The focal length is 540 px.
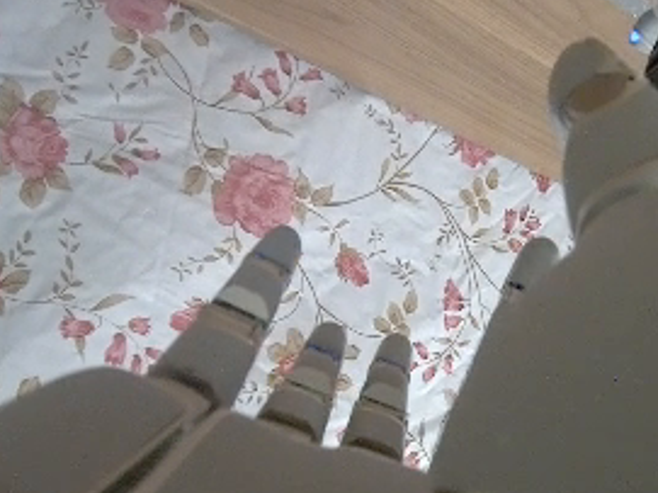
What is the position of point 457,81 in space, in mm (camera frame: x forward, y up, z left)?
(546, 149, -131)

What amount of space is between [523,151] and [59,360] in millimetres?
519

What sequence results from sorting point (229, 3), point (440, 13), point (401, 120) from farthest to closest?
point (401, 120)
point (229, 3)
point (440, 13)

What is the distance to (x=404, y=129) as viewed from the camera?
2.080 feet

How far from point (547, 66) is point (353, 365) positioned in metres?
0.334

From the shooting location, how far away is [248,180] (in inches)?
22.89

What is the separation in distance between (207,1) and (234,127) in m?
0.104

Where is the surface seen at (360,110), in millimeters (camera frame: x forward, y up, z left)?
(623, 136, -40)

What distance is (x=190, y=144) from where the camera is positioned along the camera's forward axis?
57.5cm

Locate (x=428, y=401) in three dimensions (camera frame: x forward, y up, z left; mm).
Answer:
(598, -166, -116)

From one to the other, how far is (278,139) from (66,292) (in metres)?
0.239

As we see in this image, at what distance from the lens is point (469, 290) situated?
62.9cm

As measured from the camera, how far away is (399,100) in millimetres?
613

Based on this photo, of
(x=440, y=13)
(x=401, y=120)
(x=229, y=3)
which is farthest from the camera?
(x=401, y=120)

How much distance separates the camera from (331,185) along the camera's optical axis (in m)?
0.605

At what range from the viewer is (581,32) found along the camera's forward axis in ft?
1.431

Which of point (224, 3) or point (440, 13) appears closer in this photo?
point (440, 13)

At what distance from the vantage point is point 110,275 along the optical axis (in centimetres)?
53.9

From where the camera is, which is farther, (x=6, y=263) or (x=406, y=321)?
(x=406, y=321)

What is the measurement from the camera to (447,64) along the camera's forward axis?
531 mm

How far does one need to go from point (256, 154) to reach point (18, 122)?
0.201 metres

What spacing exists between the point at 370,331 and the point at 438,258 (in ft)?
0.378
